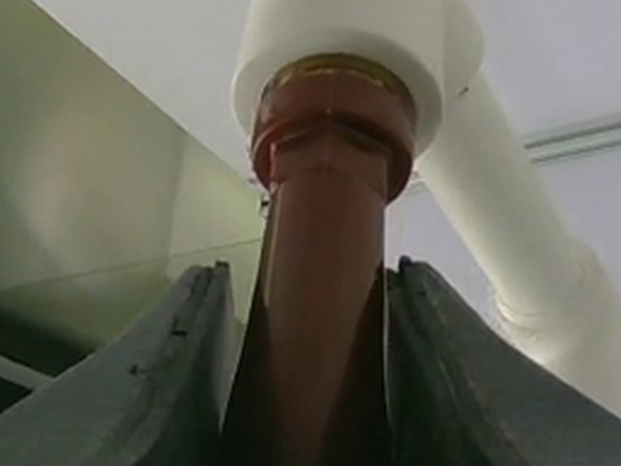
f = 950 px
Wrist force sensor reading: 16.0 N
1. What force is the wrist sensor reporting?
The wrist sensor is reporting a force of 16.0 N.
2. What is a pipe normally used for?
A pipe is normally used to carry liquid or gas from one place to another.
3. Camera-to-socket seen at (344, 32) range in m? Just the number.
0.15
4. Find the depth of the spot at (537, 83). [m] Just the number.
0.94
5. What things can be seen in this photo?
A brown tube-shaped piece with a collar, a white cylindrical fitting, a white pipe, dark gripper fingers and a greenish panel are in view.
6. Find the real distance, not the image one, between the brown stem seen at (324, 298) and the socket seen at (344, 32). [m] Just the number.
0.05
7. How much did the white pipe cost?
I can't tell what the white pipe cost from a photo.
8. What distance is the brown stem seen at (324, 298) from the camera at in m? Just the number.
0.13
